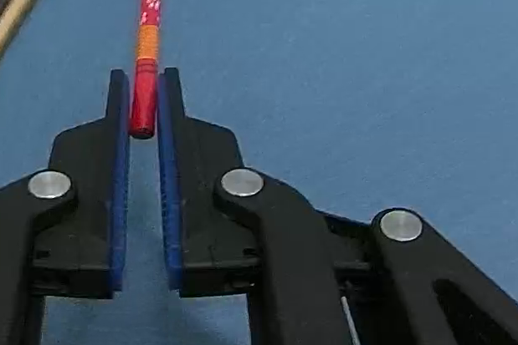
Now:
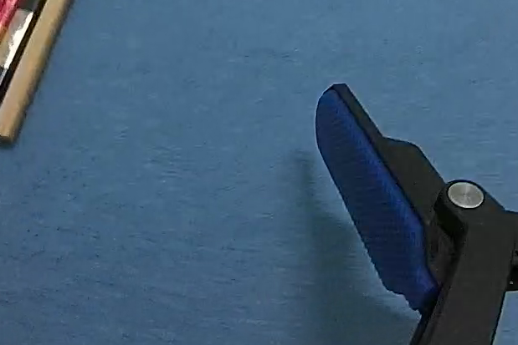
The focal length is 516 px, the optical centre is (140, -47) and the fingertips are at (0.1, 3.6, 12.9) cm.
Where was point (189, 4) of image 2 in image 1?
[112, 58]
